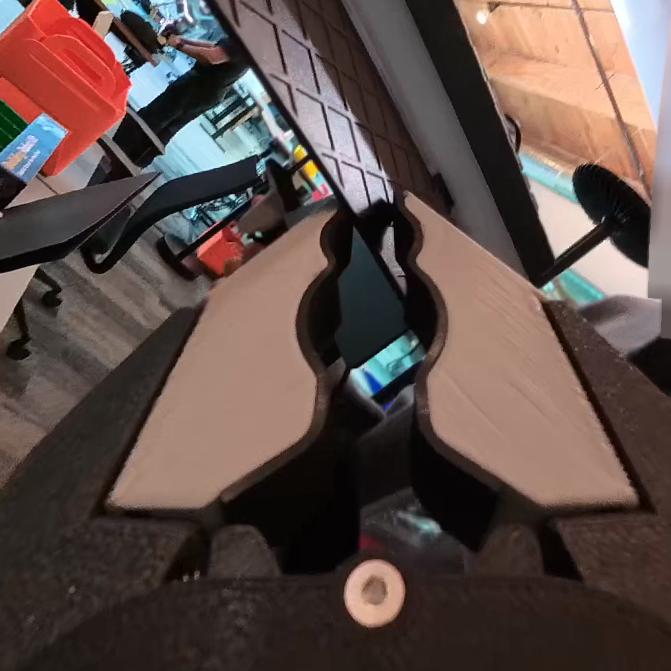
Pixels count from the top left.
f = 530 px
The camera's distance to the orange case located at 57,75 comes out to 1.24 meters.
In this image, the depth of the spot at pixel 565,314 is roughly 0.09 meters.
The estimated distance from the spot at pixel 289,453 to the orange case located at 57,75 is 1.47 meters.
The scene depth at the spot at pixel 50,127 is 1.04 meters.
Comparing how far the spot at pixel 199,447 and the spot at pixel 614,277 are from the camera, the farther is the spot at pixel 614,277.
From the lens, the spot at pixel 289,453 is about 0.07 meters away.
